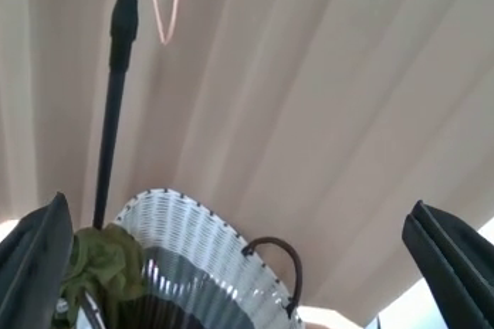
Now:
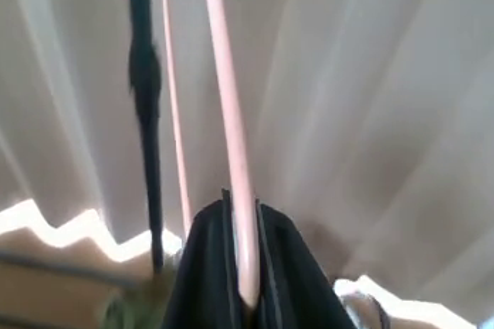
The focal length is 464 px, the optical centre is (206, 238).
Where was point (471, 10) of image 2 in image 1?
[348, 35]
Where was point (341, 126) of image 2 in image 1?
[253, 130]
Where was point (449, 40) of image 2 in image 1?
[334, 58]
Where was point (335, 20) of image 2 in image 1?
[253, 32]
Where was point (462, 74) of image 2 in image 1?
[343, 88]
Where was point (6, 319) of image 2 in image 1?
out of view
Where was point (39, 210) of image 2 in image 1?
out of view
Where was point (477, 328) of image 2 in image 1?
out of view
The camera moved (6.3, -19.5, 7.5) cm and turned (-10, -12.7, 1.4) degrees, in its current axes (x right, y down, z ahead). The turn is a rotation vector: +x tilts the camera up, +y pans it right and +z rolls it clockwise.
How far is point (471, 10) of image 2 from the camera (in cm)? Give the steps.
Match in image 1: (348, 35)
Lens distortion: too large to triangulate
Depth ~ 55.7 cm
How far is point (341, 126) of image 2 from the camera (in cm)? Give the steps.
Match in image 1: (253, 130)
Lens distortion: small
Without the rotation = (253, 130) rotated by (10, 12.7, -1.4) degrees = (364, 29)
Shift in y = 29 - 126 = -97 px
Pixels from centre = 29 - 238 = -209 px
Depth = (focal length * move down - pixels from centre * move ahead) / shift = (464 * (-19.5) - (-209) * 7.5) / (-97) = (-9048 - (-1567.5)) / (-97) = -7480.5 / (-97) = 77.1 cm
